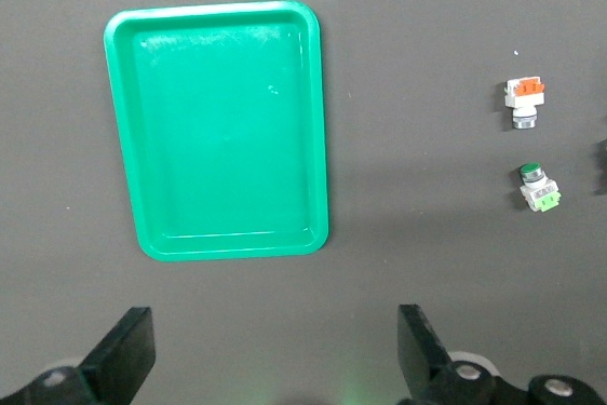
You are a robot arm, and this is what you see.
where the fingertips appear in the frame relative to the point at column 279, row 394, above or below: Above
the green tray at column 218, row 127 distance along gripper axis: 41 centimeters
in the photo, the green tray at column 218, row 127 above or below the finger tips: Above
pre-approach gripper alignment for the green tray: Left: 10 centimeters, up: 9 centimeters
